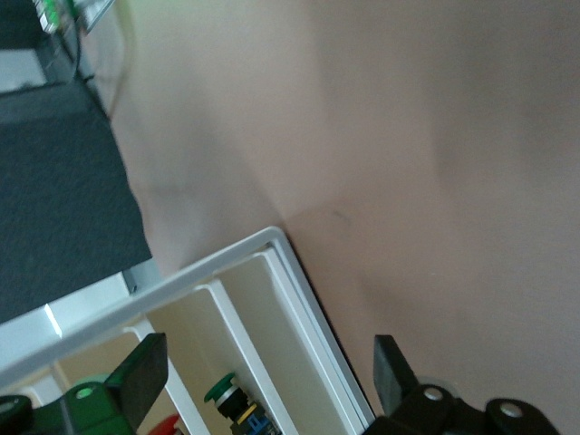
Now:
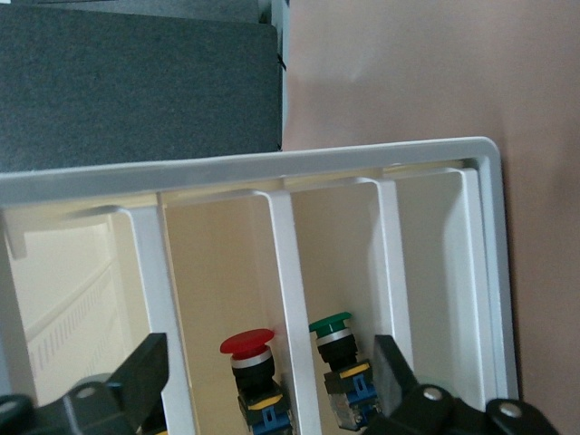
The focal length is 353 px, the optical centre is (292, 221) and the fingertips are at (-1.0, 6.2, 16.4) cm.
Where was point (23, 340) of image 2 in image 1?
out of view
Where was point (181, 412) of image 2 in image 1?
out of view
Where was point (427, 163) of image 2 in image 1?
[237, 259]
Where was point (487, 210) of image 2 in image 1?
[289, 271]
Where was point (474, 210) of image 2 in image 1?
[282, 274]
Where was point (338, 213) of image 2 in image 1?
[196, 306]
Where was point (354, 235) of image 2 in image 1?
[212, 319]
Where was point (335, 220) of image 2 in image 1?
[197, 311]
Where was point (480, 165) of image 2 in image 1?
[274, 244]
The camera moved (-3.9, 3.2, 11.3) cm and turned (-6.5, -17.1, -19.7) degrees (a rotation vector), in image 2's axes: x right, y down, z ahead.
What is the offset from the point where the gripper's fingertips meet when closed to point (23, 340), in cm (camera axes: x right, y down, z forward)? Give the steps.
Same point in image 1: out of view, so can't triangulate
Depth ≈ 15.3 cm
Right of the camera = (x − centre x) × depth / focal length = (23 − 292) × 15.3 / 353 = -11.7 cm
Down from the camera = (y − centre y) × depth / focal length = (340 − 221) × 15.3 / 353 = 5.2 cm
From the fingertips = (right, down, depth) − fingertips = (-11.7, 5.2, 15.3) − (-1.0, 6.2, 16.4) = (-10.7, -1.0, -1.1) cm
Would closing now pinch that exact spot? no
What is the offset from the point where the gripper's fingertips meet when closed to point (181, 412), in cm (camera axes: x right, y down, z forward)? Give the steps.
Same point in image 1: out of view, so can't triangulate
Depth ≈ 16.4 cm
Right of the camera ≈ -5.3 cm
Down from the camera ≈ 9.0 cm
From the fingertips = (right, down, depth) − fingertips = (-5.3, 9.0, 16.4) − (-1.0, 6.2, 16.4) = (-4.3, 2.8, 0.0) cm
Would closing now pinch that exact spot? no
